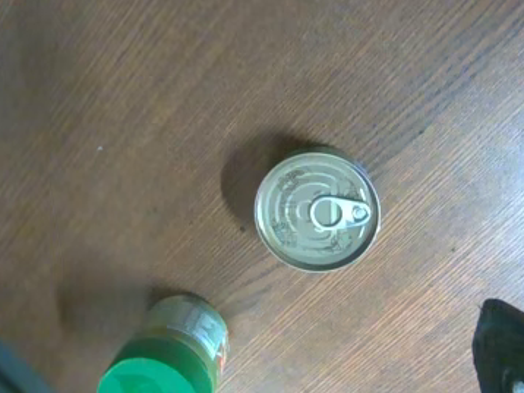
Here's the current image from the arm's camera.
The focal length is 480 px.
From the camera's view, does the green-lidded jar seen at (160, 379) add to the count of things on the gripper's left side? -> yes
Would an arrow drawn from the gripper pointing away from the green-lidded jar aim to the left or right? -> right
